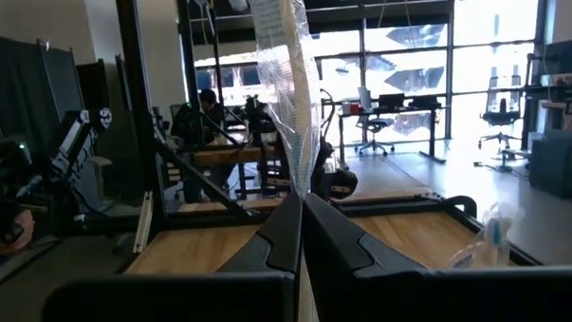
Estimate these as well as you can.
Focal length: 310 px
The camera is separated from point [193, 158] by 178 cm.
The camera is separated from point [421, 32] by 433 cm.
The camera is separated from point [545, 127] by 335 cm.
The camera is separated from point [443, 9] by 424 cm.
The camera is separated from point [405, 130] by 441 cm.
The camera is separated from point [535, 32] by 390 cm.
